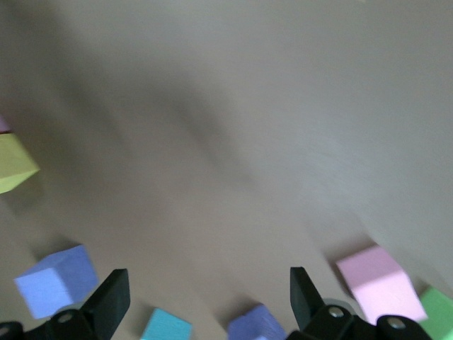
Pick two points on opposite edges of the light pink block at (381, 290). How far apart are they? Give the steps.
Actual span ≈ 6.0 cm
Edges: (359, 302), (408, 276)
Apparent span = sqrt((408 - 359)^2 + (302 - 276)^2) = 55 px
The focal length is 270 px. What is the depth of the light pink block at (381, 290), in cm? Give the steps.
Distance = focal length * actual span / apparent span = 270 * 6.0 / 55 = 29.5 cm
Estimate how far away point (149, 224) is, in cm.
37.4
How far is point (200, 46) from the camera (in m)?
0.322
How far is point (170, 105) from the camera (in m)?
0.339
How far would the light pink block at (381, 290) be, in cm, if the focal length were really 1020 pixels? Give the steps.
Distance = focal length * actual span / apparent span = 1020 * 6.0 / 55 = 111.3 cm
